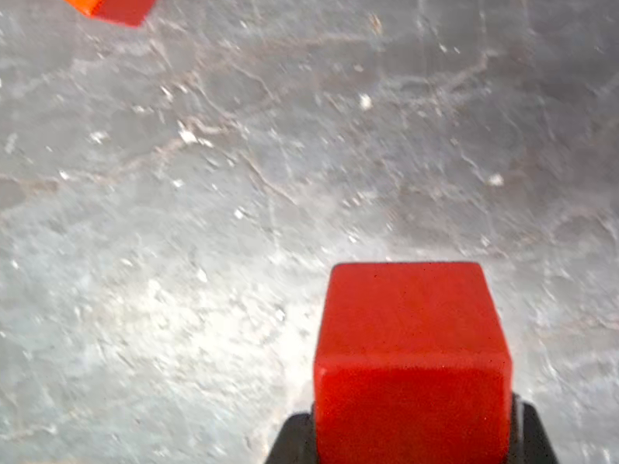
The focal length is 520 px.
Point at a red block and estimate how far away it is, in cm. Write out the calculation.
Position in the image: (411, 349)
Endpoints: (318, 453), (505, 453)
Size in pixels = 505 − 318 = 187 px
Real size ≈ 2.8 cm
Depth = focal length × real size ÷ size in pixels = 520 × 2.8 ÷ 187 = 7.8 cm
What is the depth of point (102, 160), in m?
0.189
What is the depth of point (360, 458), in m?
0.077
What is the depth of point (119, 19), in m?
0.171
